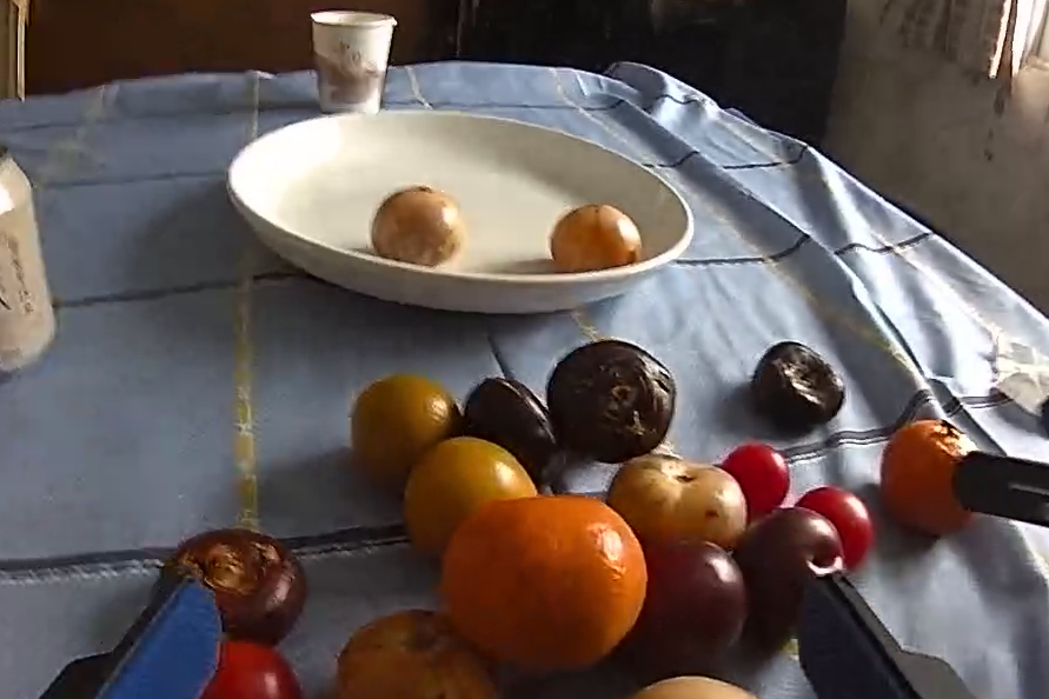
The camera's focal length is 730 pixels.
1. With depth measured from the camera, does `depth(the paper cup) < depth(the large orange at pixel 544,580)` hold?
No
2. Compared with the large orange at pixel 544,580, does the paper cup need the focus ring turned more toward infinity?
Yes
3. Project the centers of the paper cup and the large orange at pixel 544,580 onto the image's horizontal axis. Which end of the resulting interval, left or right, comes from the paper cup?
Left
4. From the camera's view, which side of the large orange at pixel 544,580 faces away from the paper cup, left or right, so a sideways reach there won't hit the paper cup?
Right
